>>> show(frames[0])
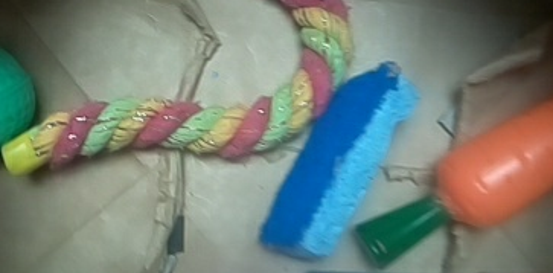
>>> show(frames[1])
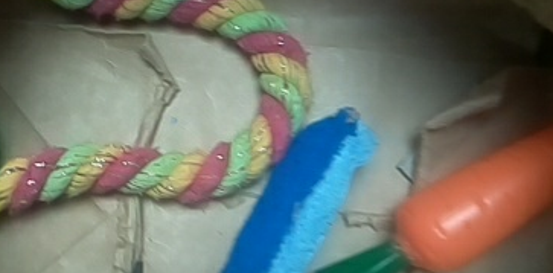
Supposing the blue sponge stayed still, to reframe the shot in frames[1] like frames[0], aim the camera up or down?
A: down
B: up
A
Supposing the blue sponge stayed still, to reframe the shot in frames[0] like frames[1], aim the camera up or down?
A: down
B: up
B
